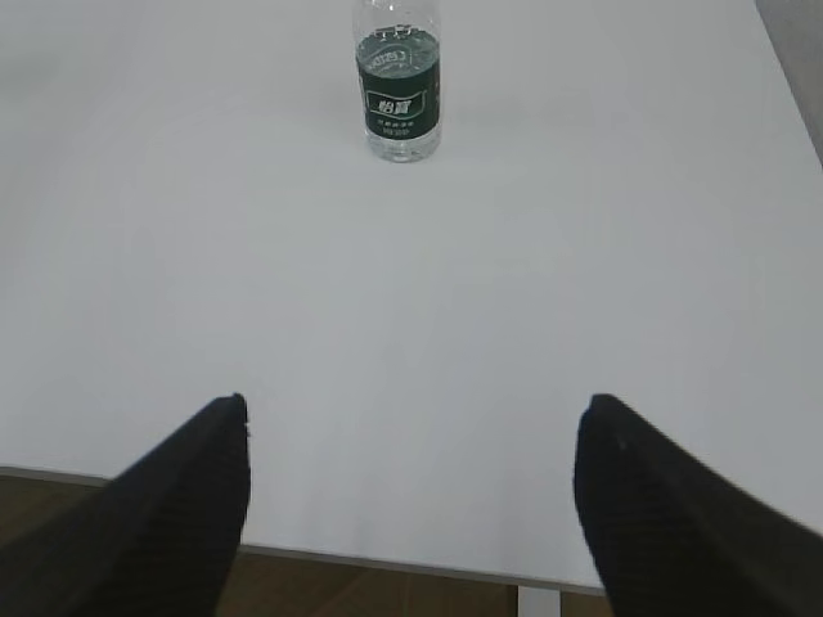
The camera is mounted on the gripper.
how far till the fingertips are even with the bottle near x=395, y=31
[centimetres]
34.4 cm
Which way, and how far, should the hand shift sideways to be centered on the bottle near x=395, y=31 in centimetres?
0.2 cm to the left
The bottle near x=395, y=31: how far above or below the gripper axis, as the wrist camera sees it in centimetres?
5.3 cm up
